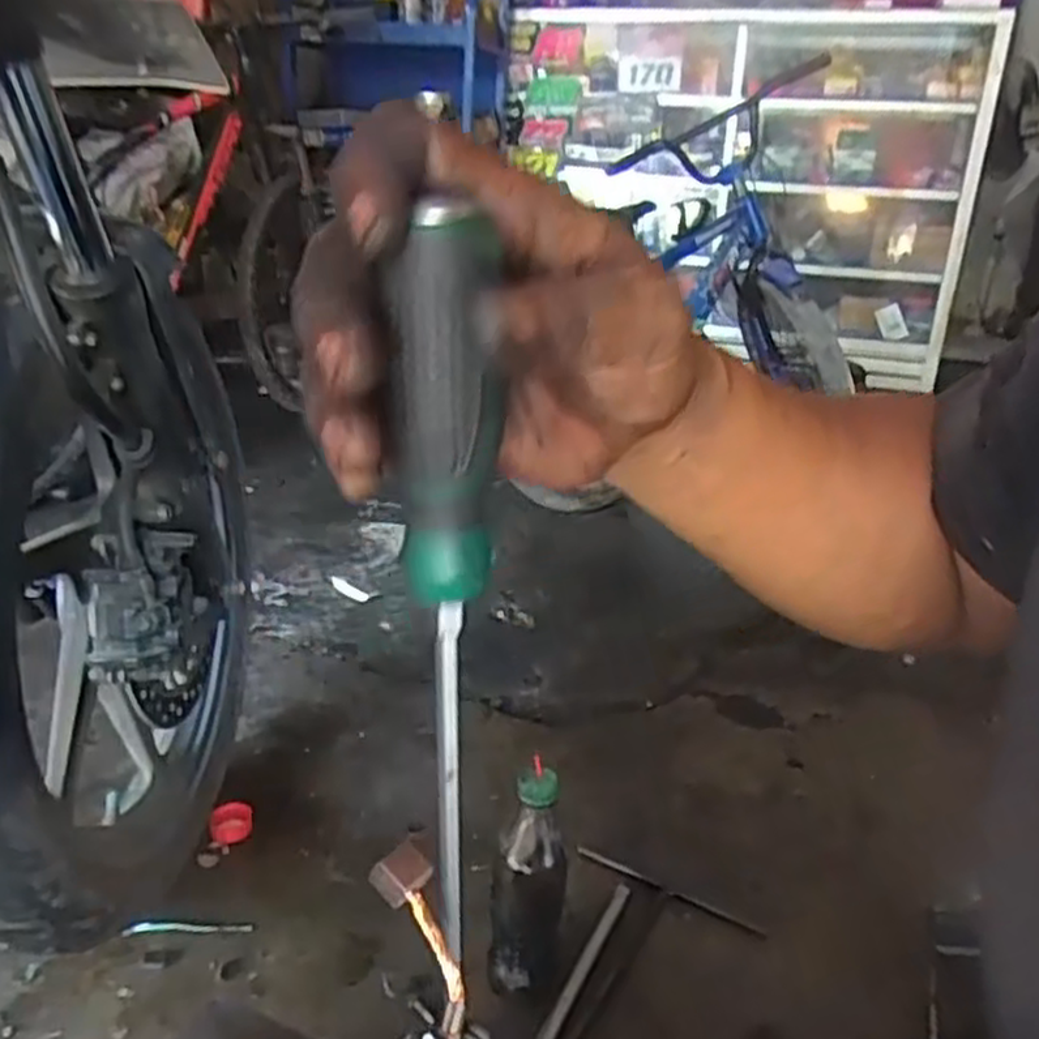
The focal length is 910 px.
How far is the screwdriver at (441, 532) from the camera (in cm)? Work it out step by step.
Edge pixels: (446, 192), (446, 941)
True size across the view ≈ 21.8 cm
Size in the image = 941 − 192 = 749 px
Depth = focal length × true size ÷ size in the image = 910 × 21.8 ÷ 749 = 26.5 cm
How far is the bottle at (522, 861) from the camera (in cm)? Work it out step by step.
Edge pixels: (538, 756), (516, 993)
True size across the view ≈ 18.6 cm
Size in the image = √((538 − 516)² + (993 − 756)²) = 238 px
Depth = focal length × true size ÷ size in the image = 910 × 18.6 ÷ 238 = 71.1 cm
